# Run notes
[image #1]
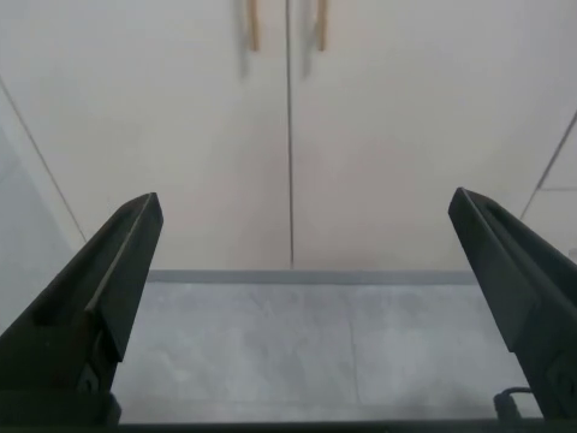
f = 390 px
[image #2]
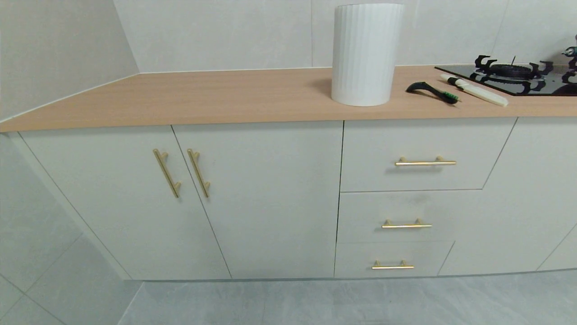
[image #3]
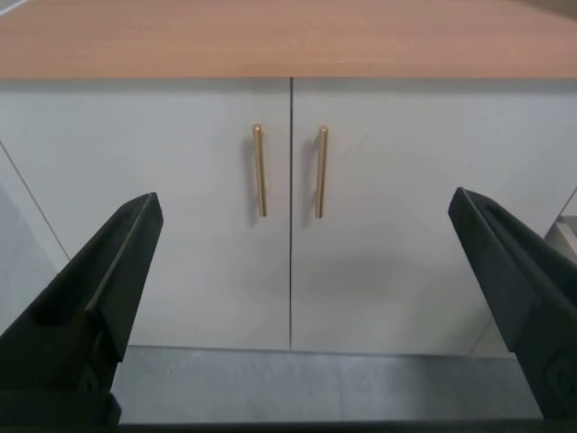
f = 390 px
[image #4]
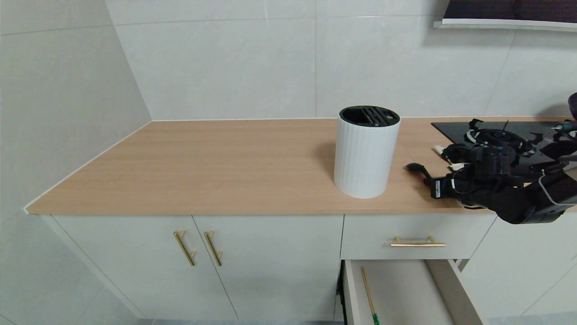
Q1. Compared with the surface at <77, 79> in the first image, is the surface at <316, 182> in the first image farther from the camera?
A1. yes

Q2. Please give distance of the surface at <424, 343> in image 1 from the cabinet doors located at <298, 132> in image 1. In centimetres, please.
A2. about 48.2 centimetres

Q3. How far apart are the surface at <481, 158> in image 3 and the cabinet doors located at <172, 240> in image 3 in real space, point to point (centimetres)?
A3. about 45.2 centimetres

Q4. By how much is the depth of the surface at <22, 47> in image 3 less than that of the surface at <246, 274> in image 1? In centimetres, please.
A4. 40.4 centimetres

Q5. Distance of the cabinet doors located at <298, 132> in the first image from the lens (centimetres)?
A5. about 54.7 centimetres

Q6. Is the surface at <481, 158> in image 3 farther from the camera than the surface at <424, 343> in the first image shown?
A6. no

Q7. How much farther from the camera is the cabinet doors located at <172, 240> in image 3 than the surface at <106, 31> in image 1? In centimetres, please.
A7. 15.2 centimetres

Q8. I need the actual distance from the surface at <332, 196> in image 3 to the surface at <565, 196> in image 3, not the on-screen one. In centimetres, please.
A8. about 32.1 centimetres

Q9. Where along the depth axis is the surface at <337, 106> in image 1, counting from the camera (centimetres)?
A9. about 52.1 centimetres

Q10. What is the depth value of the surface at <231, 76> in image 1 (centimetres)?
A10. about 49.2 centimetres

